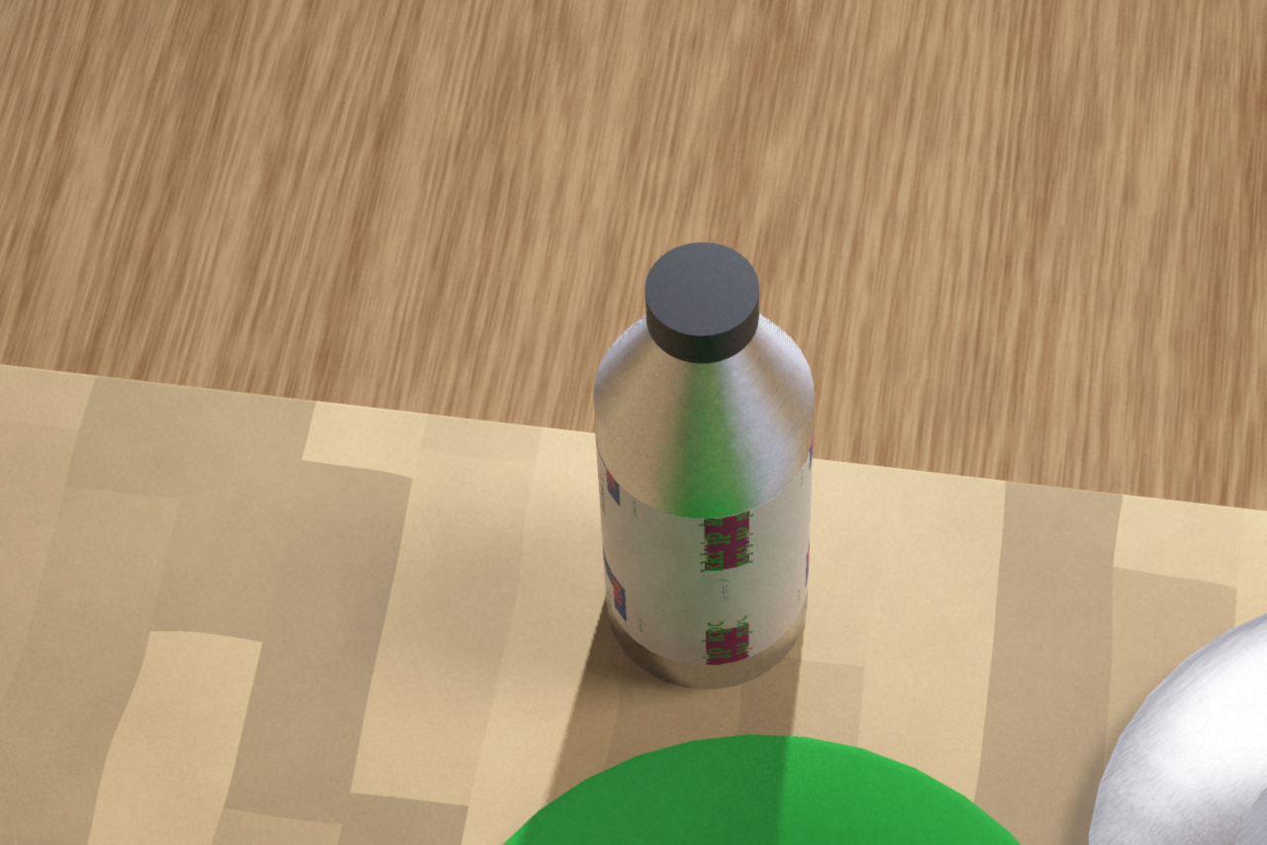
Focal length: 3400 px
The distance from the camera to the bottle located at (705, 476) comes out to 0.91 m.
Between the surface at (585, 736) and the bottle located at (705, 476), the distance is 0.12 m.
distance from the surface at (266, 142) to the surface at (815, 451) is roughly 0.42 m
Of the surface at (1259, 503) and the surface at (585, 736), nearest the camera position is the surface at (585, 736).
In camera coordinates, the surface at (411, 385) has a depth of 2.10 m.
